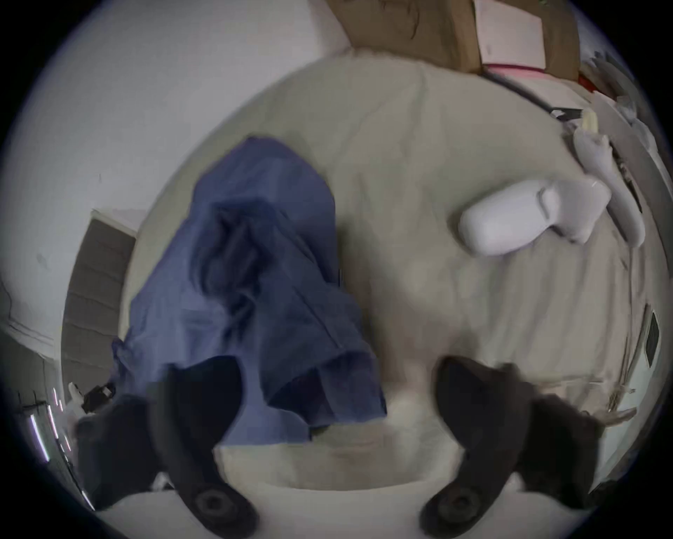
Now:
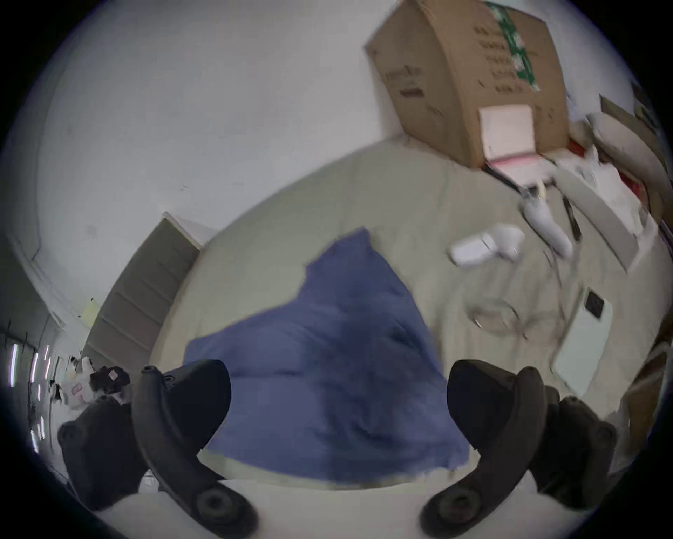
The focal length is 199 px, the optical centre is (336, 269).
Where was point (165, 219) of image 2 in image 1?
[94, 219]
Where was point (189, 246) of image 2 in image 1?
[124, 237]
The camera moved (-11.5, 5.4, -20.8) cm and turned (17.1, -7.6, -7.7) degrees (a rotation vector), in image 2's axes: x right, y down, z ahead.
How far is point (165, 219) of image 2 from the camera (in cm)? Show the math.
In image 1: (94, 219)
Lens distortion: too large to triangulate
Estimated depth ≈ 99.0 cm
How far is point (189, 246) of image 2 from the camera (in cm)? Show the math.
In image 1: (124, 237)
Lens distortion: too large to triangulate
Estimated depth ≈ 113.7 cm
